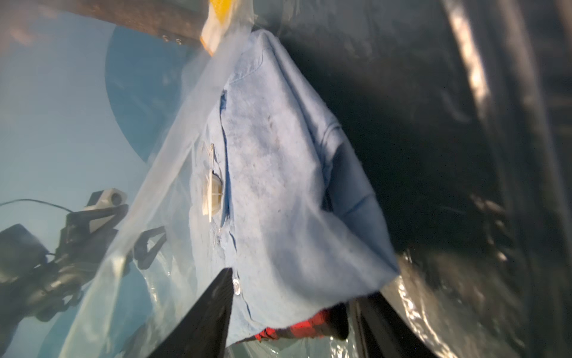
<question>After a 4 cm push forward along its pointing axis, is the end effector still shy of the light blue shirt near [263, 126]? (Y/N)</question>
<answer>Y</answer>
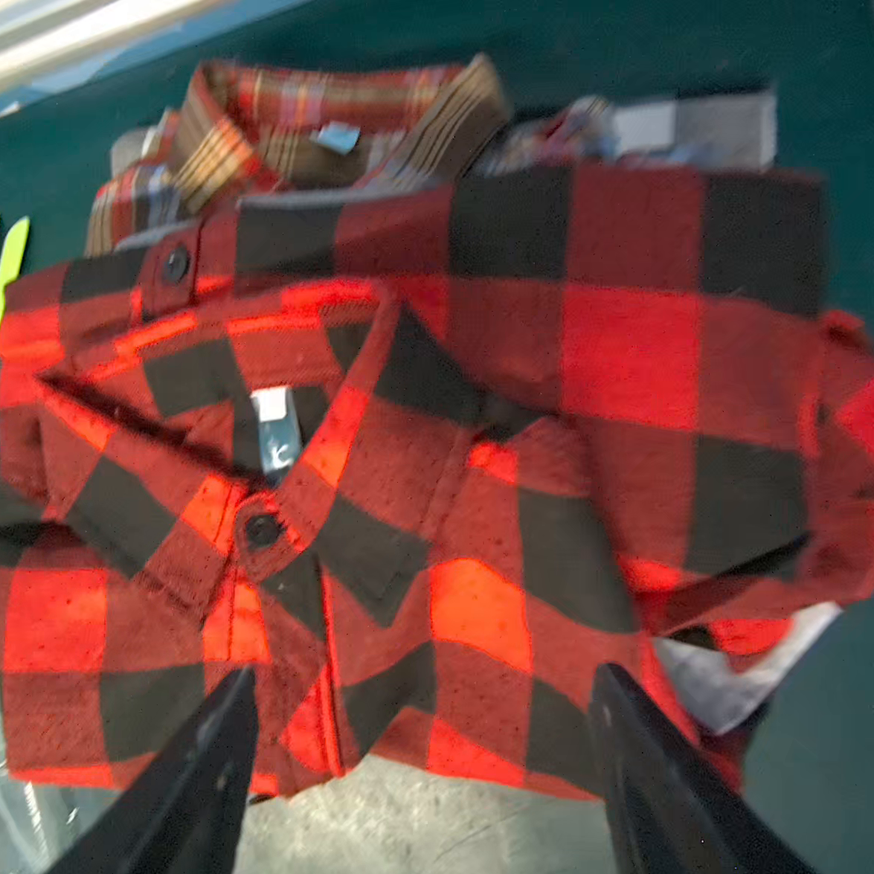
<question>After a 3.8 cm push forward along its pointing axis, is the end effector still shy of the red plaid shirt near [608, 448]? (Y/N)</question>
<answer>Y</answer>
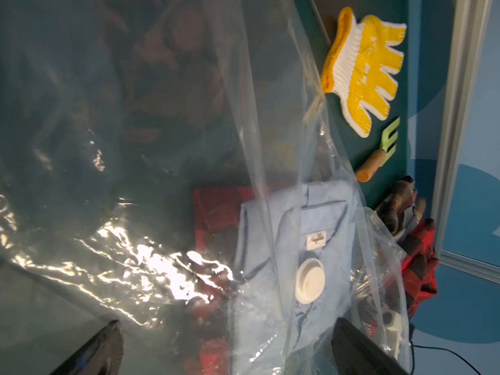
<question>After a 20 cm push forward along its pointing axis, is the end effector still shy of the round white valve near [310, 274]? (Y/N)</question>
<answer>N</answer>
